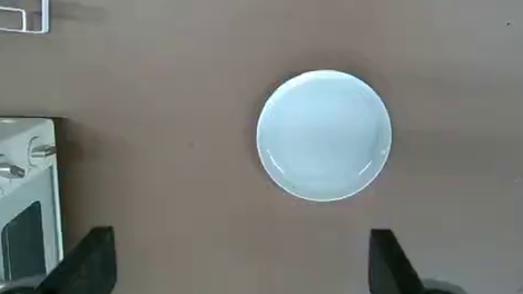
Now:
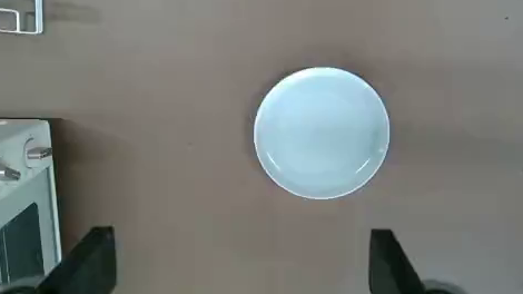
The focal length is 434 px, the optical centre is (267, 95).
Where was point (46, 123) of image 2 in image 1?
[50, 121]
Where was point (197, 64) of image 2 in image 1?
[201, 65]
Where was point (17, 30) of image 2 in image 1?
[23, 29]
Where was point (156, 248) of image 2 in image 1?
[157, 248]
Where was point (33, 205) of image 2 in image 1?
[37, 203]
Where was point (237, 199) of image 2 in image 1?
[239, 201]
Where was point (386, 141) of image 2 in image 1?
[388, 145]
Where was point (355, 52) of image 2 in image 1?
[358, 56]
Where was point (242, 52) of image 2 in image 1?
[245, 54]
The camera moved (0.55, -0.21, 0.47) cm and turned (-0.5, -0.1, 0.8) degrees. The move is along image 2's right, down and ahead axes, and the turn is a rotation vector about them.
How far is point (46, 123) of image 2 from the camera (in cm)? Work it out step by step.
In image 1: (50, 121)
Lens distortion: small
With the camera's turn undone = (50, 121) rotated by (0.5, 0.1, -0.8) degrees = (51, 120)
Shift in x = 51 - 46 = 5 px, too small to triangulate
Estimated depth: about 57.6 cm
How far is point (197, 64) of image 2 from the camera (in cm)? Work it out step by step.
In image 1: (201, 65)
Lens distortion: small
With the camera's turn undone = (201, 65) rotated by (0.5, 0.1, -0.8) degrees = (201, 62)
Shift in x = 201 - 197 = 4 px, too small to triangulate
Estimated depth: about 59.2 cm
